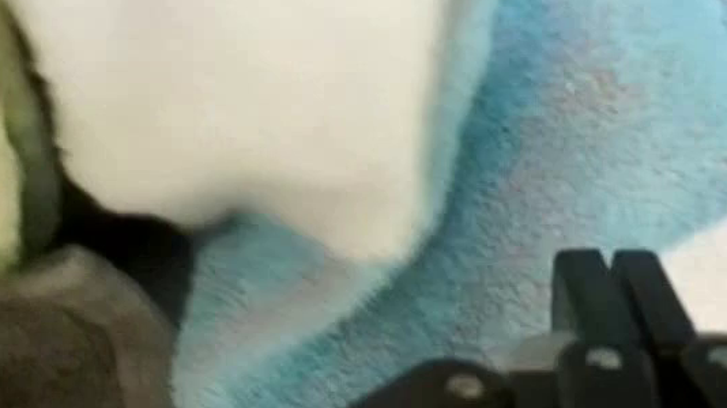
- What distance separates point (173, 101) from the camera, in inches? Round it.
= 8
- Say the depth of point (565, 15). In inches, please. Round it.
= 8
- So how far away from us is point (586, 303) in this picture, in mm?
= 145
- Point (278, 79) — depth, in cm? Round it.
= 19
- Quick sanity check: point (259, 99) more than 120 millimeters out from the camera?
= Yes
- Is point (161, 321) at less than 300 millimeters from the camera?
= Yes
